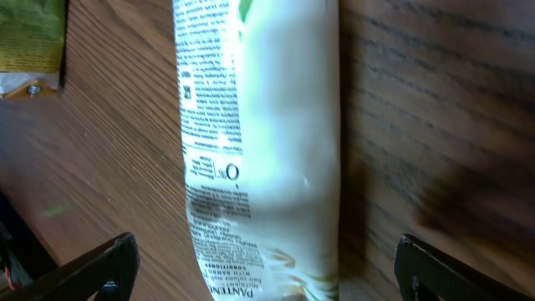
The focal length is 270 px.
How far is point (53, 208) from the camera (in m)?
0.31
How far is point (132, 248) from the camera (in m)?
0.09
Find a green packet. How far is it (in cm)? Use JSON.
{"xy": [32, 17], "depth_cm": 17.9}
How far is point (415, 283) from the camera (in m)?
0.08
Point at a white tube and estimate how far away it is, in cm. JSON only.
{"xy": [257, 45], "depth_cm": 7.8}
